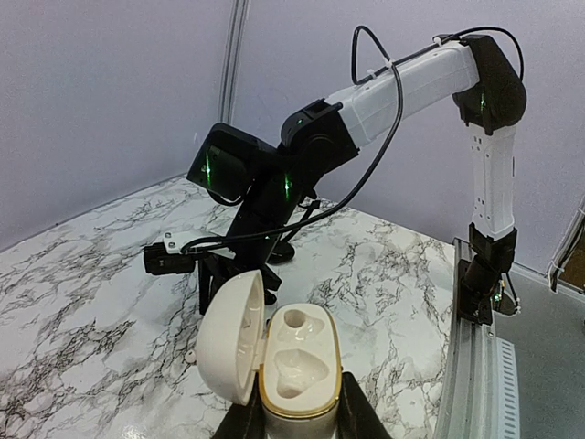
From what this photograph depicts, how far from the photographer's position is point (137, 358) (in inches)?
11.85

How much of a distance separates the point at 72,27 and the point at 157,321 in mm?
544

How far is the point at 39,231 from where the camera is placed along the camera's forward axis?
469 millimetres

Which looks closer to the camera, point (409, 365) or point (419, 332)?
point (409, 365)

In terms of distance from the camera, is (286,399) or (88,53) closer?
(286,399)

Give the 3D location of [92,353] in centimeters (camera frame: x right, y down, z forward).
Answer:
(-24.2, 15.1, 28.7)

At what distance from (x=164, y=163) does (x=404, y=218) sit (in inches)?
25.28

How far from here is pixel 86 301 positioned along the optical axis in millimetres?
351

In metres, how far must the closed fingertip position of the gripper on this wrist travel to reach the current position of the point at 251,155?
0.244

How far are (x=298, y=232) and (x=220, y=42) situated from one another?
1.941 feet

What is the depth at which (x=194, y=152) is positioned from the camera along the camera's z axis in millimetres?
842

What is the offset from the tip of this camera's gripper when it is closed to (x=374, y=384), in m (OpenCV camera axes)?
(0.089, 0.135, 0.233)

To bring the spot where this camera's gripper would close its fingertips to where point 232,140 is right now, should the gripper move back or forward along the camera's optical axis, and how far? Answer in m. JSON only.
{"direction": "forward", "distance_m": 0.197}

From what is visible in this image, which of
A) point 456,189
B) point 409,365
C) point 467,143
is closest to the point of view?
point 409,365

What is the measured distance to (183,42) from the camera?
637 millimetres

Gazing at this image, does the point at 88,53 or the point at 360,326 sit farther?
the point at 88,53

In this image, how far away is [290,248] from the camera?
52.6 cm

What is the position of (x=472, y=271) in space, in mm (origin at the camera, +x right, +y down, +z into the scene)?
(319, 84, 501)

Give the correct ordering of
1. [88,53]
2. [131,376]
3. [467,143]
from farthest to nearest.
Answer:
[467,143]
[88,53]
[131,376]

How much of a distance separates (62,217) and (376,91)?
63.0 cm

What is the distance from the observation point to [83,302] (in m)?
0.349

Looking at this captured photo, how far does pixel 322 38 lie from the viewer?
0.682 m

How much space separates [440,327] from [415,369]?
10.2 centimetres

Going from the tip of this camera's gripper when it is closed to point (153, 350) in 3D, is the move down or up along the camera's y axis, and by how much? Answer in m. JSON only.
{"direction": "down", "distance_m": 0.094}

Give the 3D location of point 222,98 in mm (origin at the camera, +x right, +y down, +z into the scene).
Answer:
(-227, -380, 853)

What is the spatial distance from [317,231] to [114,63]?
0.561m

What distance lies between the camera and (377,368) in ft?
1.142
